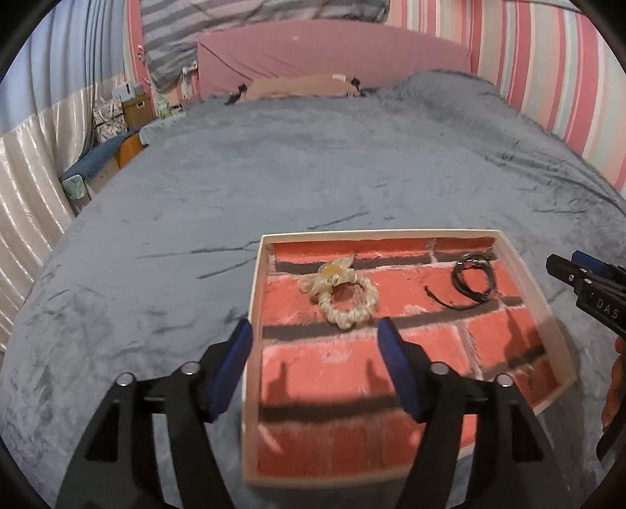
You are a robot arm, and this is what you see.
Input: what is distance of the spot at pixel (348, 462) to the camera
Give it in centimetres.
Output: 13.3 centimetres
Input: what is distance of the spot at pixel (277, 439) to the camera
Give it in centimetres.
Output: 14.8 centimetres
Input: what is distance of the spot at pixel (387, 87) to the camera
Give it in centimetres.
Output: 125.4 centimetres
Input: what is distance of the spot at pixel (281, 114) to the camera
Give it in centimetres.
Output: 78.2 centimetres
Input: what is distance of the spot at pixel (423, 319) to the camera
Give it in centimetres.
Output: 22.3 centimetres
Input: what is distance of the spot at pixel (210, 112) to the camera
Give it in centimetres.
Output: 94.9 centimetres
